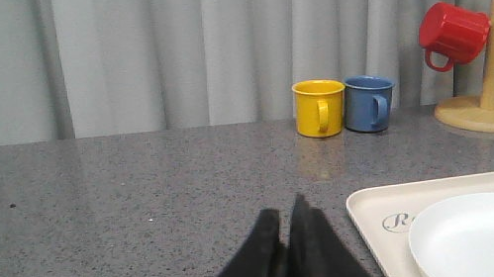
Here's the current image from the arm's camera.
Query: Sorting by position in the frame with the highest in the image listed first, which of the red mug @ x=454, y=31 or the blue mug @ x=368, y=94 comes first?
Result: the red mug
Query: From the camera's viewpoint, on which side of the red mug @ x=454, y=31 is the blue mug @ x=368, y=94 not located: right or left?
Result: right
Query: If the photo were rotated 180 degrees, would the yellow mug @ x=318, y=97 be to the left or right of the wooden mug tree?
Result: right
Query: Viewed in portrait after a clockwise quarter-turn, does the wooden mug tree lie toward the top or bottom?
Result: bottom
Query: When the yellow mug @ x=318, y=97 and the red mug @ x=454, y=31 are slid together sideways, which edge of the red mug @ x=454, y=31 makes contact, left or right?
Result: left
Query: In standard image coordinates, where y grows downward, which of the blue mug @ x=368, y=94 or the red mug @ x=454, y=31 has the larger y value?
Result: the blue mug
